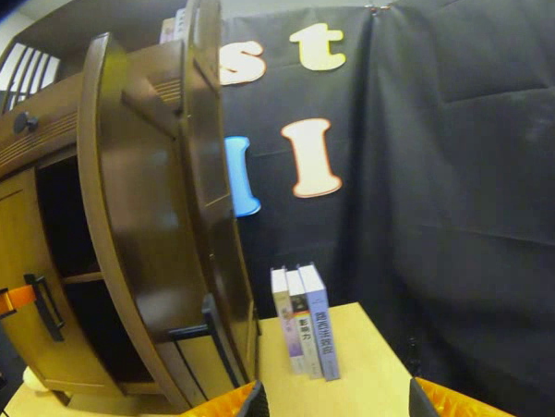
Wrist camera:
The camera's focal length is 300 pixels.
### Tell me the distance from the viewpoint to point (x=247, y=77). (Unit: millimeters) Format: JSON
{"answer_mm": 942}

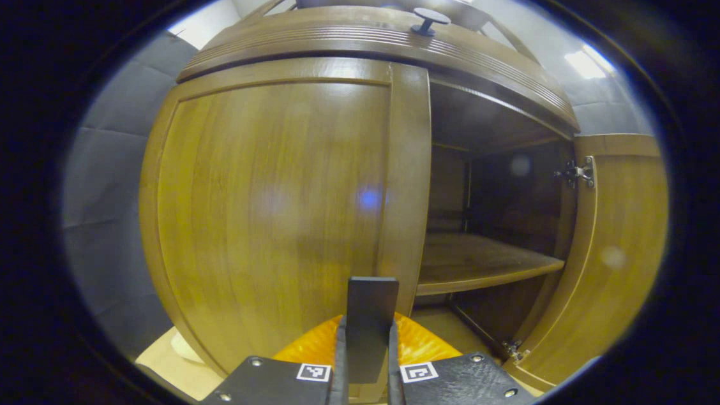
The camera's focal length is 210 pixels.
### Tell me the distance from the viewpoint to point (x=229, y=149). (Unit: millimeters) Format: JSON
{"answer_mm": 129}

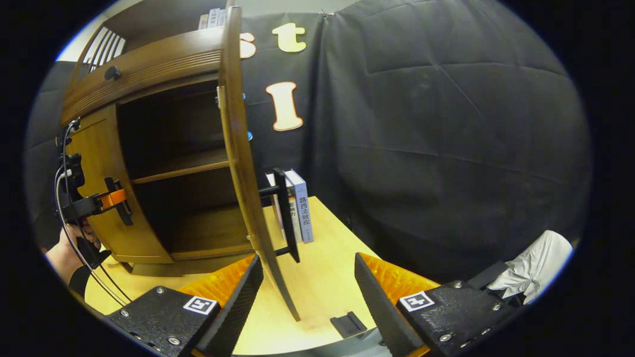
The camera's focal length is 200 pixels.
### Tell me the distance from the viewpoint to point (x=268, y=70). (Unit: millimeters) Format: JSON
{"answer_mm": 822}

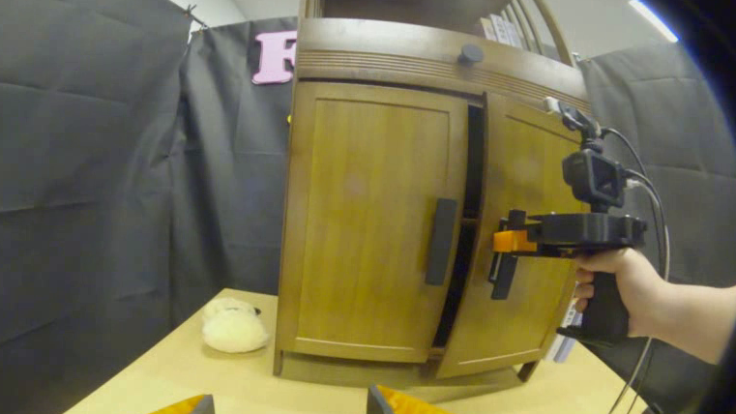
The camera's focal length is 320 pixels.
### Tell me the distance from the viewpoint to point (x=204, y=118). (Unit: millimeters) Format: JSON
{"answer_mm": 1158}

